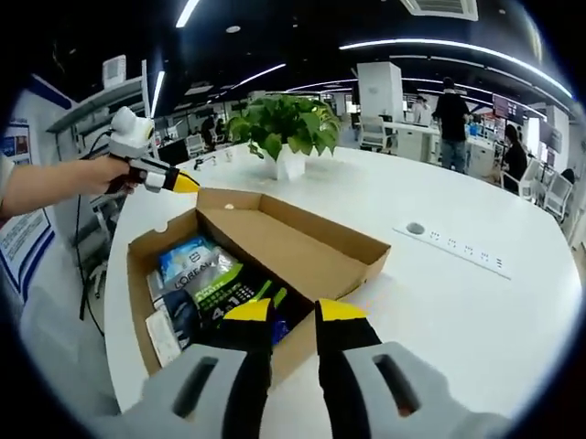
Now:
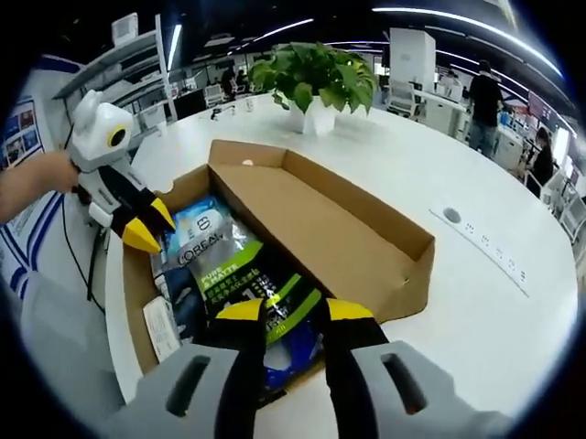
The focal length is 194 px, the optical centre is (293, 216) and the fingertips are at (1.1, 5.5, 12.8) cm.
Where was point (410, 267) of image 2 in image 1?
[365, 271]
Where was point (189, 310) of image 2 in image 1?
[185, 319]
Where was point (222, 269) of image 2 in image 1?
[212, 286]
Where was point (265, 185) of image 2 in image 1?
[245, 223]
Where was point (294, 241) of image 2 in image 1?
[270, 261]
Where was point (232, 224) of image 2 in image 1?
[218, 254]
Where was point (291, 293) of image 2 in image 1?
[265, 294]
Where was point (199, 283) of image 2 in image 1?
[193, 297]
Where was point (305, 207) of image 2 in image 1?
[277, 237]
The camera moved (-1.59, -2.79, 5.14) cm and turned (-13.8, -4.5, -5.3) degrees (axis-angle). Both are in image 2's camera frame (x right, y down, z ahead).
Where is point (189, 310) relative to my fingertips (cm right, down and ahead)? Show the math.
In image 1: (185, 319)
Lens distortion: too large to triangulate
Estimated depth ≈ 13.9 cm
Right of the camera ≈ -9.3 cm
Down from the camera ≈ 8.4 cm
From the fingertips = (right, down, depth) − fingertips = (-9.3, 8.4, 13.9) − (1.1, 5.5, 12.8) = (-10.4, 2.9, 1.1) cm
Between the fingers? no
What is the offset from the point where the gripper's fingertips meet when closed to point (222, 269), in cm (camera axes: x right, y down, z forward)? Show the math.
In image 1: (212, 286)
Lens distortion: too large to triangulate
Estimated depth ≈ 17.0 cm
Right of the camera ≈ -6.7 cm
Down from the camera ≈ 5.0 cm
From the fingertips = (right, down, depth) − fingertips = (-6.7, 5.0, 17.0) − (1.1, 5.5, 12.8) = (-7.8, -0.5, 4.2) cm
Between the fingers? no
